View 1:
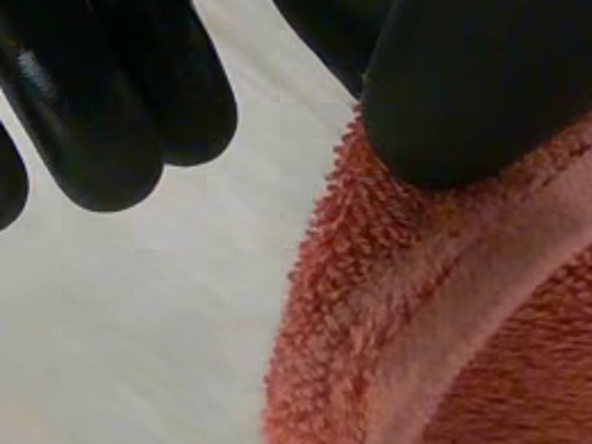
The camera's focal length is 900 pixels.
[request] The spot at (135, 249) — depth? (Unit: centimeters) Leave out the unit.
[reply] 57.5
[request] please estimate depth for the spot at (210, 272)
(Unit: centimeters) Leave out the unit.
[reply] 56.9
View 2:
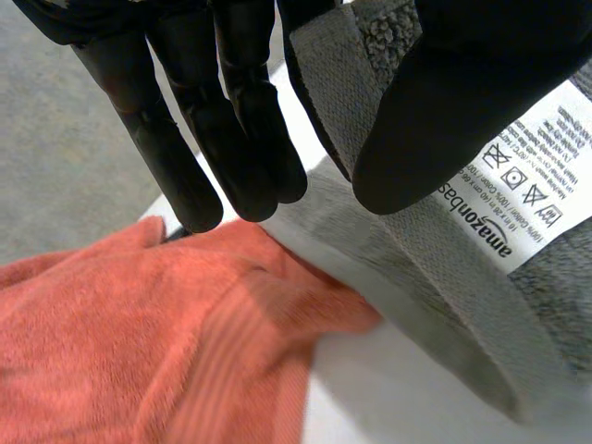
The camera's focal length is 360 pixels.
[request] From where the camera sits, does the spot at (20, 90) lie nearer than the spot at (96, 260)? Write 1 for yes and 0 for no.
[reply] 0
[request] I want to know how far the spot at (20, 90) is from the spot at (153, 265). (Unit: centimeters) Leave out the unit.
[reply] 48.5
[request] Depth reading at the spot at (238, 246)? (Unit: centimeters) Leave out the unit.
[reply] 29.7
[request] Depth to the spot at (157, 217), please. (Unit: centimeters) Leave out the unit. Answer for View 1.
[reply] 58.1
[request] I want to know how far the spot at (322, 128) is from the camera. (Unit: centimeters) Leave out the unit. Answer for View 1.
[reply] 59.4
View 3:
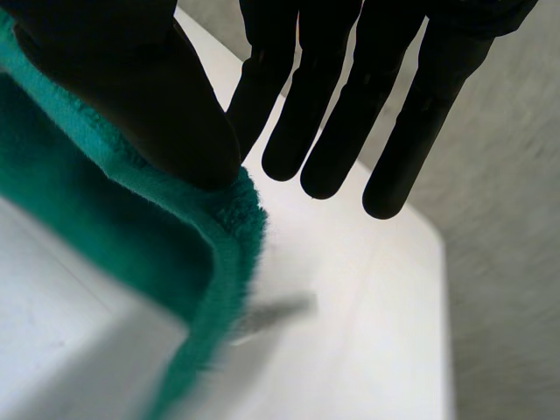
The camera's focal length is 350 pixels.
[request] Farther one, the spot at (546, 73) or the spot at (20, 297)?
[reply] spot at (546, 73)
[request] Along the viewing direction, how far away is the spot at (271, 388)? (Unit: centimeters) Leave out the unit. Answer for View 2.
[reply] 20.4
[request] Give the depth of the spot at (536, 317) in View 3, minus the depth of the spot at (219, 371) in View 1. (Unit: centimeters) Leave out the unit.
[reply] 10.6
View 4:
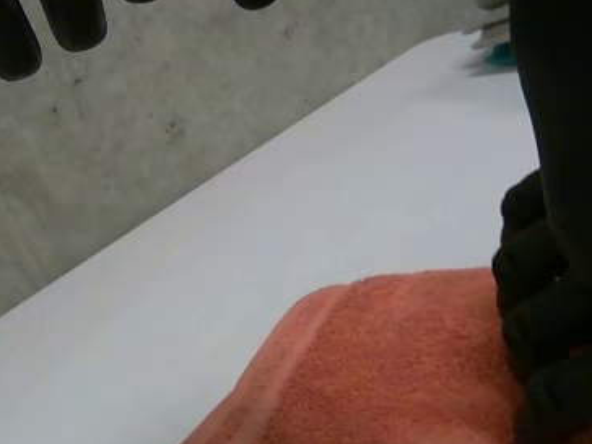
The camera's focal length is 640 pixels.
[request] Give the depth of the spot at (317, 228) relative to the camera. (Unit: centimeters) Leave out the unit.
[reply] 50.4
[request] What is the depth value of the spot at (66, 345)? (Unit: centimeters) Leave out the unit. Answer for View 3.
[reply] 19.2
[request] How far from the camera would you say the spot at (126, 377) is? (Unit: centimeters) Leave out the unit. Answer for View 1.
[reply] 55.2
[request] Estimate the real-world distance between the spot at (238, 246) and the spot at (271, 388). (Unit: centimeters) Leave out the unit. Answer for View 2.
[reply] 12.4
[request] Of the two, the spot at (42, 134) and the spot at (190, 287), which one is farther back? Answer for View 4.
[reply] spot at (42, 134)
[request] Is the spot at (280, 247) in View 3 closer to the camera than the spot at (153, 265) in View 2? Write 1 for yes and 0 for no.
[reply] 0
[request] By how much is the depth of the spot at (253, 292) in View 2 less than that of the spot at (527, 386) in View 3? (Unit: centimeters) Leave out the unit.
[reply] 51.1
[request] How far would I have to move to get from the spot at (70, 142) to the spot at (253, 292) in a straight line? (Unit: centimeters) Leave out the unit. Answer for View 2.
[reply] 53.8
